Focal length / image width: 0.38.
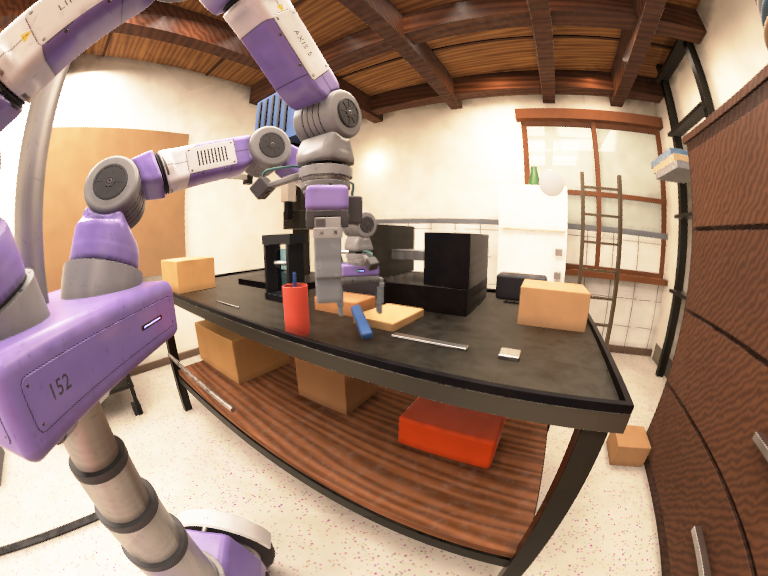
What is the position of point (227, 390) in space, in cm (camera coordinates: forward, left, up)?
(136.5, 85.9, -56.2)

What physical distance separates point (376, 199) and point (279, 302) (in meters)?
2.887

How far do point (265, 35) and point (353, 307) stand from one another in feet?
2.354

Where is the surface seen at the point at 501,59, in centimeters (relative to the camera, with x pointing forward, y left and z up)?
(206.1, -115.3, 224.2)

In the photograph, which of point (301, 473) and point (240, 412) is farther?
point (240, 412)

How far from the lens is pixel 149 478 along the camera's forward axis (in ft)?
2.951

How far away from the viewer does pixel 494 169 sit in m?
2.862

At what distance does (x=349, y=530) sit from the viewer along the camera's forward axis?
2.875 feet

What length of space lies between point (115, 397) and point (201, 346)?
1018mm

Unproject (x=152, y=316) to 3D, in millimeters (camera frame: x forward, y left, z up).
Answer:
(331, 341, -42)

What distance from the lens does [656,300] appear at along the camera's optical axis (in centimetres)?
209.5

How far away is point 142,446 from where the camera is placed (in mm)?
1100

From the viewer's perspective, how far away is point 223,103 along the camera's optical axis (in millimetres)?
2351

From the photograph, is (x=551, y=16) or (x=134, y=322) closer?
(x=134, y=322)

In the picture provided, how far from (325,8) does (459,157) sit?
2.158 metres

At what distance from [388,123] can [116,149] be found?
3.172 m

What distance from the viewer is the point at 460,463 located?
914 mm

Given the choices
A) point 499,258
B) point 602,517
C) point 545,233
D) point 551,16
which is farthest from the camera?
point 499,258

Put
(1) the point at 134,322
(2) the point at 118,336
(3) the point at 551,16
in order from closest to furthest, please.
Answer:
(2) the point at 118,336, (1) the point at 134,322, (3) the point at 551,16

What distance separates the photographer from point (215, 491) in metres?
0.965

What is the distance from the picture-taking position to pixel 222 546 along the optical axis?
45.9 cm

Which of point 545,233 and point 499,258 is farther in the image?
point 499,258

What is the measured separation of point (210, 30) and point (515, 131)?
10.136 ft
